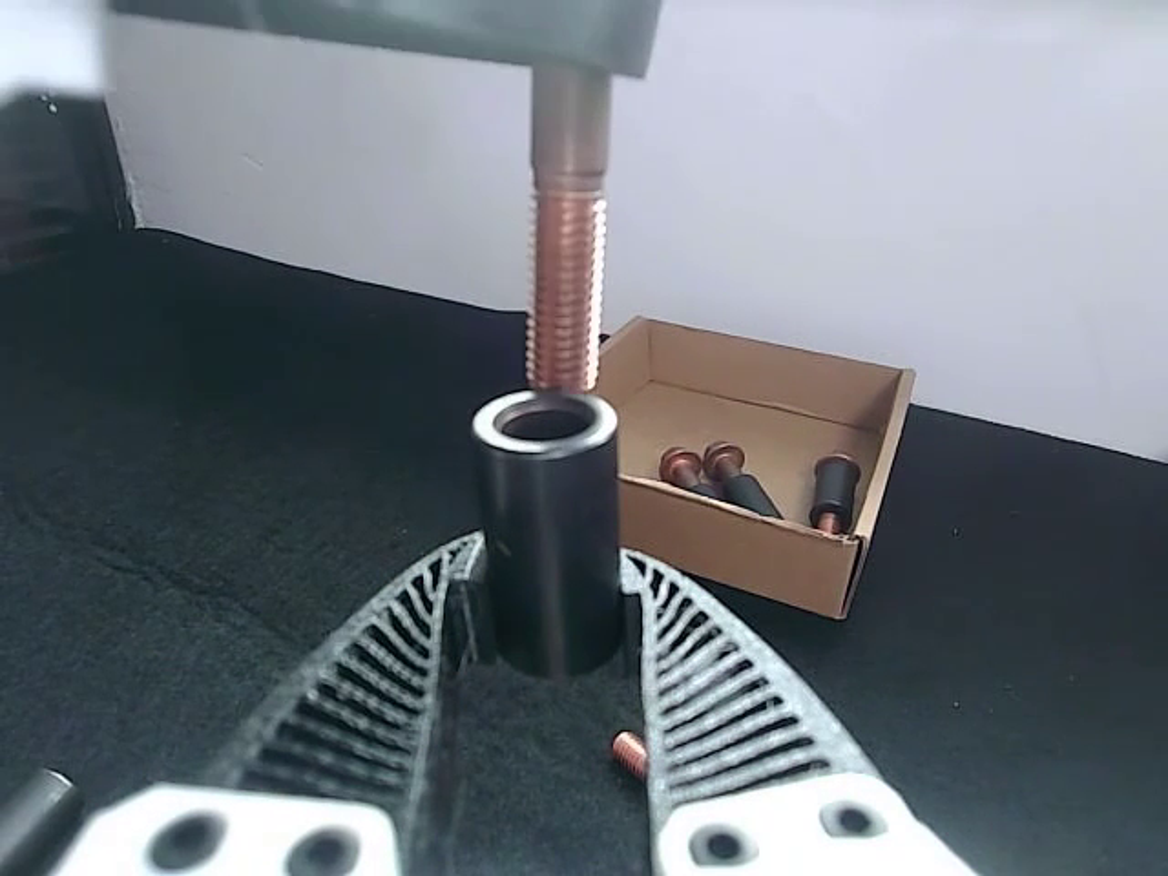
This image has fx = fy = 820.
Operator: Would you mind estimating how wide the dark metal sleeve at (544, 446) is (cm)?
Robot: 1.8 cm
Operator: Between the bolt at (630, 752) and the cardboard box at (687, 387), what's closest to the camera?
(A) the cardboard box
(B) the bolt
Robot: B
